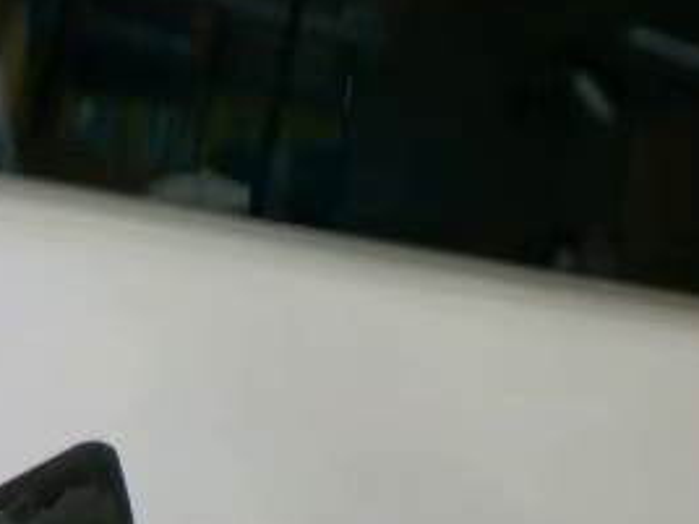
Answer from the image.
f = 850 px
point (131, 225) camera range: 64.8 cm
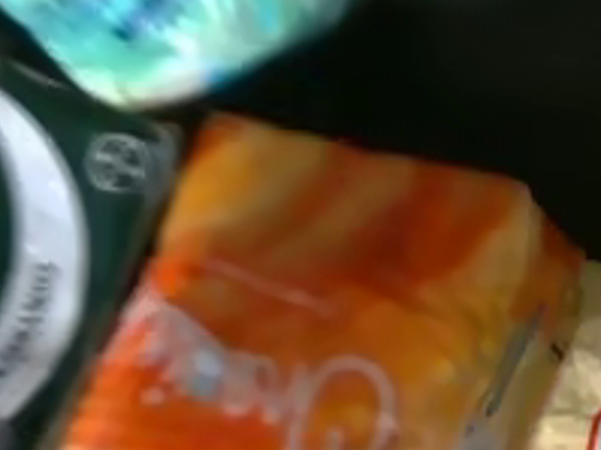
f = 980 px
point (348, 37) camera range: 17.0 cm
